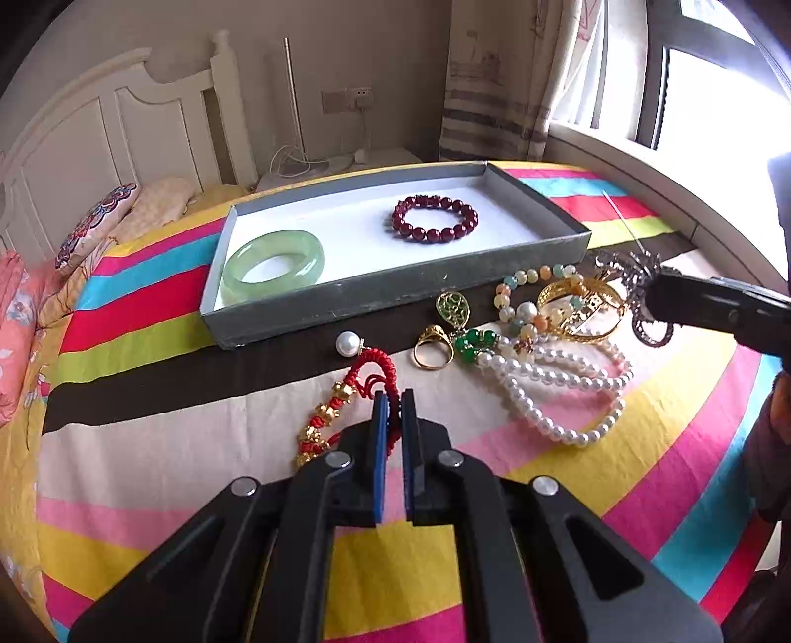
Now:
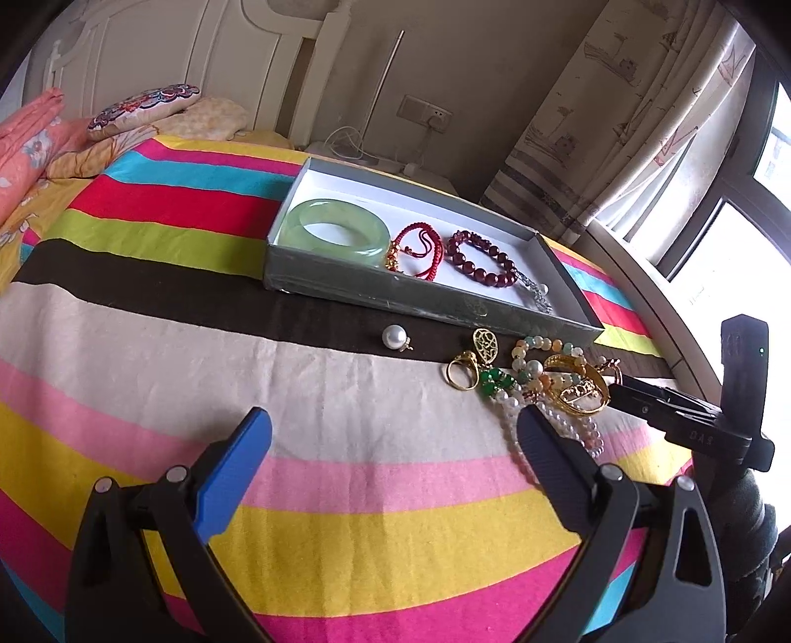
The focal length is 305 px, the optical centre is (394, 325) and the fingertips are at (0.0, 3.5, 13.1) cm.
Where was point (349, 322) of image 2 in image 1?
[304, 348]
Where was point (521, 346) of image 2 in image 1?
[502, 292]
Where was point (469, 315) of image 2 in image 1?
[427, 285]
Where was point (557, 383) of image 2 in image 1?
[555, 318]
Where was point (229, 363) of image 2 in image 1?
[211, 433]
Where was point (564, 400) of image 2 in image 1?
[569, 332]
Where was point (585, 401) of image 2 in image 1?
[597, 321]
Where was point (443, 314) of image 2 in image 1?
[396, 297]
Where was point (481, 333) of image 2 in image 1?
[445, 298]
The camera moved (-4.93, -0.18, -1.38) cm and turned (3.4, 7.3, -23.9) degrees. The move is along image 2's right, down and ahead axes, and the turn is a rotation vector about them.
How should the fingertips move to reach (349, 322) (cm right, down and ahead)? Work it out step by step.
In image 1: (304, 348)
Lens distortion: small
Corrected for the turn = (304, 348) rotated by (-3.4, -7.3, 23.9) degrees = (255, 319)
Shift in x = 255 - 349 = -94 px
Pixels from centre = 255 - 394 = -139 px
Depth = (focal length × move right - pixels from centre × move ahead) / shift = (305 × (-4.93) - (-139) × (-1.38)) / (-94) = (-1503.65 - 191.82) / (-94) = -1695.47 / (-94) = 18.0 cm
Right of the camera = (x - centre x) × depth / focal length = (349 - 394) × 18.0 / 305 = -2.7 cm
Down from the camera = (y - centre y) × depth / focal length = (322 - 325) × 18.0 / 305 = -0.2 cm
Offset = (right, down, depth) - fingertips = (-2.7, -0.2, 18.0) - (0.0, 3.5, 13.1) = (-2.7, -3.7, 4.9) cm
Between the fingers? no
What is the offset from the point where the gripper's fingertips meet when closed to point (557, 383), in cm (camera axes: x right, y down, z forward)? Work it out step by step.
In image 1: (555, 318)
Lens distortion: too large to triangulate
Estimated depth ≈ 18.5 cm
Right of the camera ≈ 11.2 cm
Down from the camera ≈ 4.0 cm
Offset = (right, down, depth) - fingertips = (11.2, 4.0, 18.5) - (0.0, 3.5, 13.1) = (11.2, 0.5, 5.4) cm
Between the fingers? no
